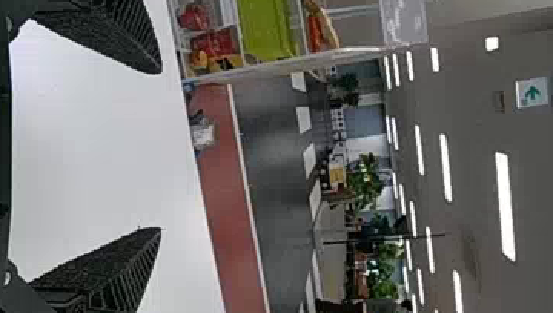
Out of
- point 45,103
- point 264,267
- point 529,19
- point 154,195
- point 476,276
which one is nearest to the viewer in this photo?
point 45,103

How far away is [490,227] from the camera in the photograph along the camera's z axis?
4.31 m

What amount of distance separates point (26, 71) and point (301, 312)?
5.07 meters

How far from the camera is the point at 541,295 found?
3.22m

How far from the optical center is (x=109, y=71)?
0.39 meters

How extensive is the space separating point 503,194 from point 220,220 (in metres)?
3.23

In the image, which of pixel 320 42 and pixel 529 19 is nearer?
pixel 320 42

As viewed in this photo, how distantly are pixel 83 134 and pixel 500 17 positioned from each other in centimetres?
220.6

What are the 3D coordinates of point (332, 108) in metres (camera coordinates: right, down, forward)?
(1.560, -1.340, 9.139)

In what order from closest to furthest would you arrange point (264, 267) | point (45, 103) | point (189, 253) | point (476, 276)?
1. point (45, 103)
2. point (189, 253)
3. point (264, 267)
4. point (476, 276)

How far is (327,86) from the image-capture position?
9129 mm

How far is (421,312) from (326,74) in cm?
687.6

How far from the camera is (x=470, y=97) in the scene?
443.2 centimetres

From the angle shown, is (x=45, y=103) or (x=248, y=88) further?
(x=248, y=88)

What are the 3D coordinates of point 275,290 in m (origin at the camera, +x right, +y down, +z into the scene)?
(-0.004, 1.507, 3.748)

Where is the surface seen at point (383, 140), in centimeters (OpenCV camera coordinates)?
(289.5, -43.6, 887.9)

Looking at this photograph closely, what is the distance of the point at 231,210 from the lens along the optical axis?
286.9cm

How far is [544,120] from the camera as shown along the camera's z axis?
108.16 inches

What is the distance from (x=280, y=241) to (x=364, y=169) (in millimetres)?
4818

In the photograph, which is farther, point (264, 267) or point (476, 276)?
point (476, 276)

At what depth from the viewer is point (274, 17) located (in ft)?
4.53

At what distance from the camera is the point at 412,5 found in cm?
146.5

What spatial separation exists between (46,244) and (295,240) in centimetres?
494.7
